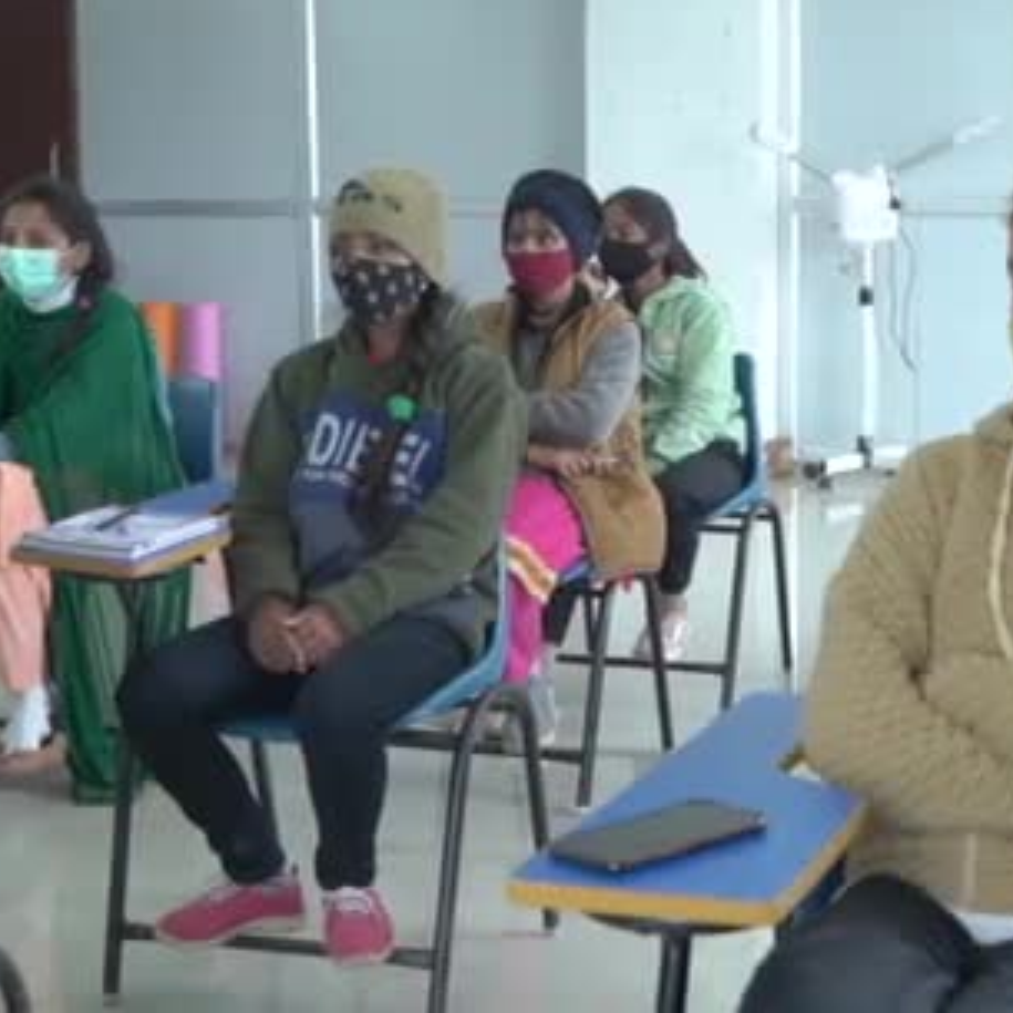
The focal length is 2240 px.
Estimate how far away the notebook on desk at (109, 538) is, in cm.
317.0
